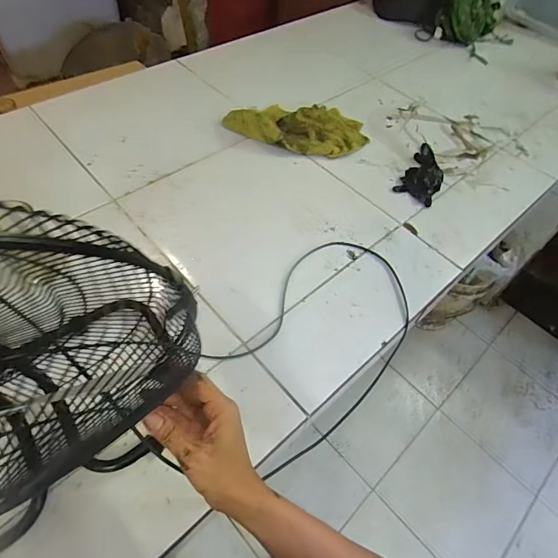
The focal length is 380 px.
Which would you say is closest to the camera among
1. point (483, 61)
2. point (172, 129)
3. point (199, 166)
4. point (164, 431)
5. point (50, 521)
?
point (164, 431)

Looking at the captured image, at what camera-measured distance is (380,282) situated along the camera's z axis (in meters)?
0.671

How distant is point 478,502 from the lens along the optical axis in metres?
1.364

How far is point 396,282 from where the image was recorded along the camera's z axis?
0.671 metres

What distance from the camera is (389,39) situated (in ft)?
4.210

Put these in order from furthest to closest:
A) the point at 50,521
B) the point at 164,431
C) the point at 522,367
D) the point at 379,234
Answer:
the point at 522,367 → the point at 379,234 → the point at 50,521 → the point at 164,431

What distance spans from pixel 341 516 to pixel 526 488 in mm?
702

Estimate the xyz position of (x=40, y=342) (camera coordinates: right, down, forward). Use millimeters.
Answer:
(-190, 51, 305)

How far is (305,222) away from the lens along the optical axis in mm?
746

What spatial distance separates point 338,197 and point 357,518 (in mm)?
1134

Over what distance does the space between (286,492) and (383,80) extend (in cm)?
140.1

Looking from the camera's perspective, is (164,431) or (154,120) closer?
(164,431)

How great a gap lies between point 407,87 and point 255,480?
3.735 feet

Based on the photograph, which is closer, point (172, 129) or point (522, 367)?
point (172, 129)

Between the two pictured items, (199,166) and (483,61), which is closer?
(199,166)

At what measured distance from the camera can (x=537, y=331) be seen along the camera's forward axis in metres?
1.870

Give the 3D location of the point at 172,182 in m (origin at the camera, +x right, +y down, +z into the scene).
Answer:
(-0.224, -0.203, 0.800)

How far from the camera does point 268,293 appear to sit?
65.0 centimetres

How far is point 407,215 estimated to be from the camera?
0.781 metres

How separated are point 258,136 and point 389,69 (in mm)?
578

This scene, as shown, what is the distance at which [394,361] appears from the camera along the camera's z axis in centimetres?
162.3

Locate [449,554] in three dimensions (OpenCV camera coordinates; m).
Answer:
(0.560, 0.907, 1.258)

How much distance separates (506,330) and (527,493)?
2.364ft
